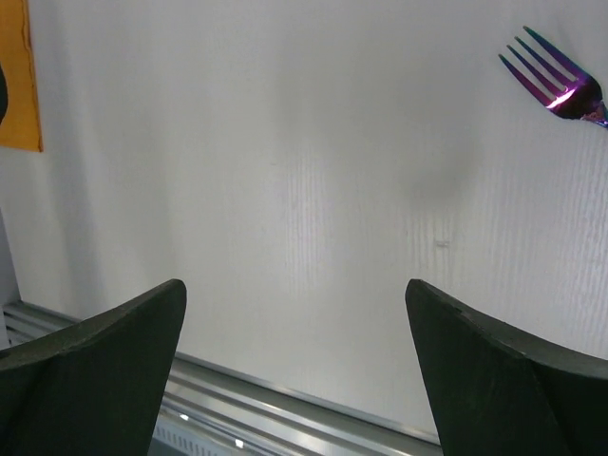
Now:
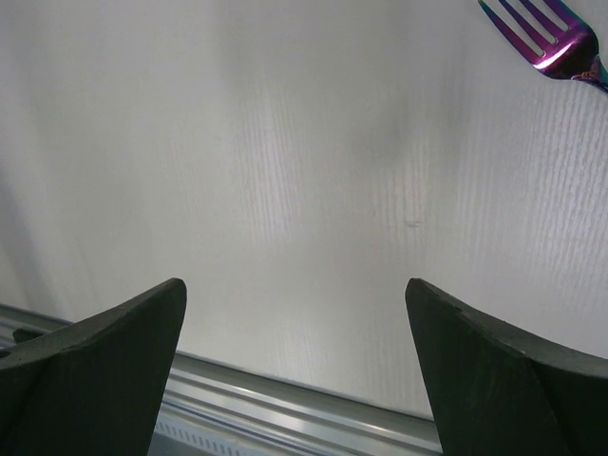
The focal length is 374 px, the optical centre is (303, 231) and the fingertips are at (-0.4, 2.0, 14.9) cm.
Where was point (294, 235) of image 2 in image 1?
[332, 252]
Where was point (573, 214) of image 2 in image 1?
[589, 237]
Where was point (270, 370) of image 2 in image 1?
[297, 387]
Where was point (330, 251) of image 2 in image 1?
[364, 268]
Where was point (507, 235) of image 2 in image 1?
[529, 256]
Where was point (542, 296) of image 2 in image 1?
[564, 316]
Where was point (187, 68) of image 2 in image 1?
[250, 106]
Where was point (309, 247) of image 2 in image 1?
[345, 264]
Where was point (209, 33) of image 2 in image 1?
[271, 79]
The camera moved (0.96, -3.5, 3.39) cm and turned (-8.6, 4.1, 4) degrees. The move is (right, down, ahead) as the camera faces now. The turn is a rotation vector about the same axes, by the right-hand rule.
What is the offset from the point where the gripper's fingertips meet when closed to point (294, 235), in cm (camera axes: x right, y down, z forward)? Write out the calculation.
Same point in image 1: (332, 252)
Lens distortion: small
Without the rotation = (332, 252) rotated by (8.6, -4.1, -4) degrees = (305, 195)
Disparity in y = 195 - 235 = -40 px
Pixels from centre = 195 - 231 = -36 px
Depth = (focal length * move down - pixels from centre * move ahead) / disparity = (374 * (-3.5) - (-36) * 3.39) / (-40) = (-1309 - (-122.04)) / (-40) = -1186.96 / (-40) = 29.7 cm
Right of the camera = (x - centre x) * depth / focal length = (294 - 303) * 29.7 / 374 = -0.7 cm
Down from the camera = (y - centre y) * depth / focal length = (235 - 231) * 29.7 / 374 = 0.3 cm
From the fingertips = (right, down, depth) - fingertips = (-0.7, 0.3, 29.7) - (-0.4, 2.0, 14.9) = (-0.3, -1.7, 14.8) cm
Would closing now pinch that exact spot? no
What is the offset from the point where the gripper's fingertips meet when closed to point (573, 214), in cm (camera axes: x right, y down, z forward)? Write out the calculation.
Same point in image 1: (589, 237)
Lens distortion: small
Without the rotation = (589, 237) rotated by (8.6, -4.1, -4) degrees = (550, 163)
Disparity in y = 163 - 214 = -51 px
Pixels from centre = 163 - 231 = -68 px
Depth = (focal length * move down - pixels from centre * move ahead) / disparity = (374 * (-3.5) - (-68) * 3.39) / (-51) = (-1309 - (-230.52)) / (-51) = -1078.48 / (-51) = 21.1 cm
Right of the camera ~ 15.4 cm
Down from the camera ~ -1.0 cm
From the fingertips = (right, down, depth) - fingertips = (15.4, -1.0, 21.1) - (-0.4, 2.0, 14.9) = (15.8, -3.0, 6.2) cm
Would closing now pinch that exact spot? no
